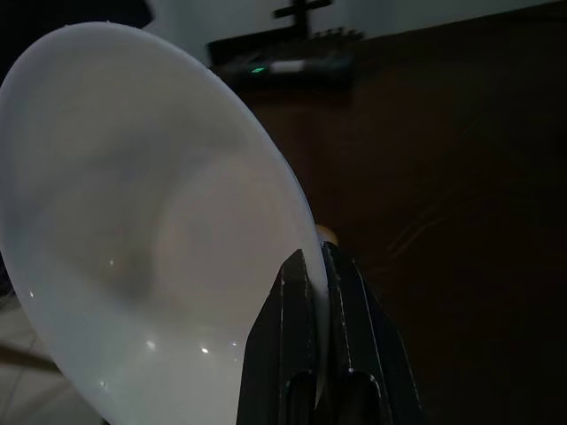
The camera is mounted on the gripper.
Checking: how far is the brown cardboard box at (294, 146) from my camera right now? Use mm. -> I can't see the brown cardboard box here.
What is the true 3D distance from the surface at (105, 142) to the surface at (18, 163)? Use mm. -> approximately 33 mm
